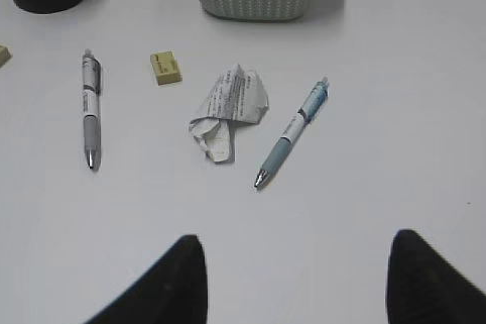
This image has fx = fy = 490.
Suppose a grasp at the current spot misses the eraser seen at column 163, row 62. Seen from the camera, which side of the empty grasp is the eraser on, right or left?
left

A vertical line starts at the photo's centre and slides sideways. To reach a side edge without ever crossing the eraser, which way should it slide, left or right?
right

